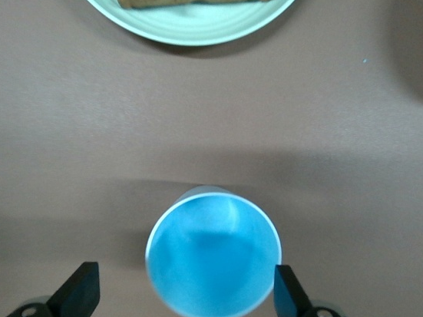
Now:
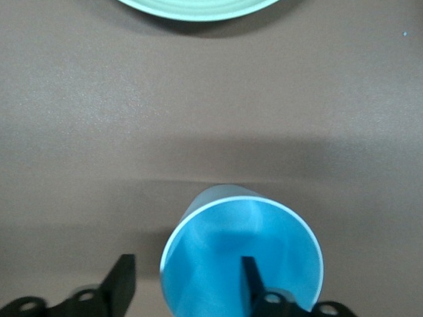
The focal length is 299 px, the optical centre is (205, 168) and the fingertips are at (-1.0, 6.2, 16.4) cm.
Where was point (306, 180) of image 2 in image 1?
[279, 184]
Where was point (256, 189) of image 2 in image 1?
[234, 191]
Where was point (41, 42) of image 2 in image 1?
[50, 56]
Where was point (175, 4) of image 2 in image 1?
[168, 29]
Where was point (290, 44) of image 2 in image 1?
[267, 66]
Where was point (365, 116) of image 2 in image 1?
[331, 130]
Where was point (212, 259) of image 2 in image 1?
[193, 250]
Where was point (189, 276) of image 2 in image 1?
[171, 261]
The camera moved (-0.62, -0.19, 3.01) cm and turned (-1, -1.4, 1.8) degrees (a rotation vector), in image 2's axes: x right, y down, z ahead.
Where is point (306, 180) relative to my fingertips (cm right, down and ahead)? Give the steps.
Match in image 1: (279, 184)
Lens distortion: small
Without the rotation = (279, 184) rotated by (1, 1.4, -1.8) degrees = (287, 176)
Parallax in x = 287 - 306 = -19 px
Pixels from centre = 287 - 205 = 82 px
Depth = (focal length · move right - pixels from centre · move ahead) / parallax = (299 · (-0.62) - 82 · 3.01) / (-19) = (-185.38 - 246.82) / (-19) = -432.2 / (-19) = 22.7 cm
Right of the camera = (x - centre x) · depth / focal length = (306 - 205) · 22.7 / 299 = 7.7 cm
Down from the camera = (y - centre y) · depth / focal length = (180 - 168) · 22.7 / 299 = 0.9 cm
From the fingertips = (right, down, depth) - fingertips = (7.7, 0.9, 22.7) - (-1.0, 6.2, 16.4) = (8.7, -5.3, 6.3) cm
Would the fingertips close on that exact spot? no
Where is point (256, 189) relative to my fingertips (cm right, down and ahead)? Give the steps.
Match in image 1: (234, 191)
Lens distortion: small
Without the rotation = (234, 191) rotated by (1, 1.4, -1.8) degrees = (242, 185)
Parallax in x = 242 - 256 = -14 px
Pixels from centre = 242 - 205 = 37 px
Depth = (focal length · move right - pixels from centre · move ahead) / parallax = (299 · (-0.62) - 37 · 3.01) / (-14) = (-185.38 - 111.37) / (-14) = -296.75 / (-14) = 21.2 cm
Right of the camera = (x - centre x) · depth / focal length = (256 - 205) · 21.2 / 299 = 3.6 cm
Down from the camera = (y - centre y) · depth / focal length = (189 - 168) · 21.2 / 299 = 1.5 cm
From the fingertips = (right, down, depth) - fingertips = (3.6, 1.5, 21.2) - (-1.0, 6.2, 16.4) = (4.6, -4.7, 4.8) cm
Would the fingertips close on that exact spot? no
